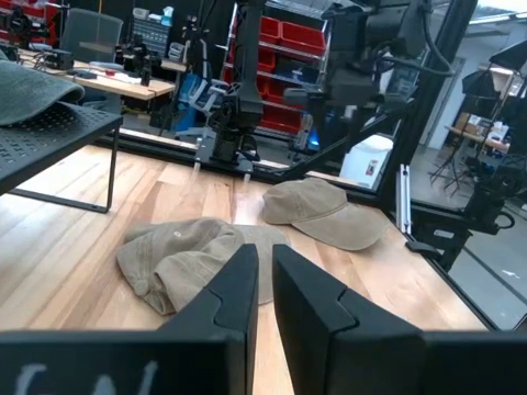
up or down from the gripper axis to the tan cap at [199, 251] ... down
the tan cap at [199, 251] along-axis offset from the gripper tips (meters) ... 0.229
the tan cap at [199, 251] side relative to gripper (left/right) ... left
